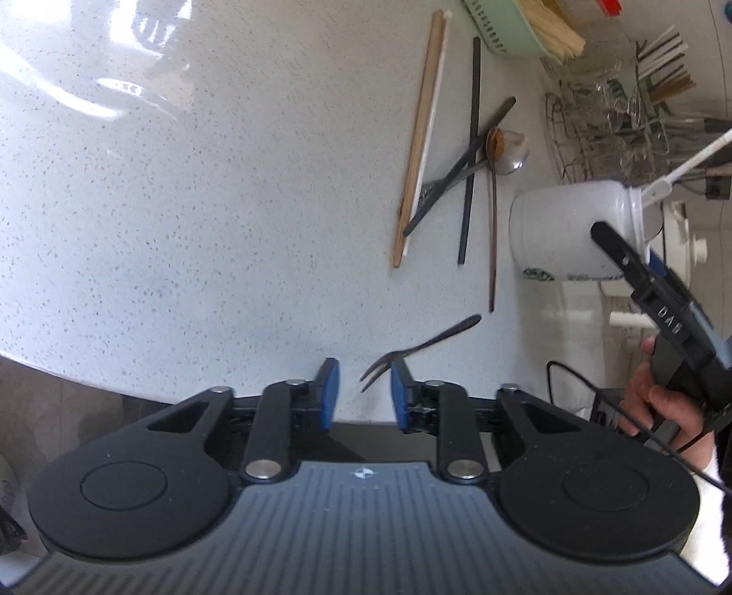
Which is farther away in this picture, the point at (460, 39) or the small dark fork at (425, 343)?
I think the point at (460, 39).

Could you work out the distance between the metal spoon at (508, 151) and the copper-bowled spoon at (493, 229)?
Just about 69 millimeters.

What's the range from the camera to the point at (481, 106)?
269 millimeters or so.

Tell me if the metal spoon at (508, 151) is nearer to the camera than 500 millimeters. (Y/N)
Y.

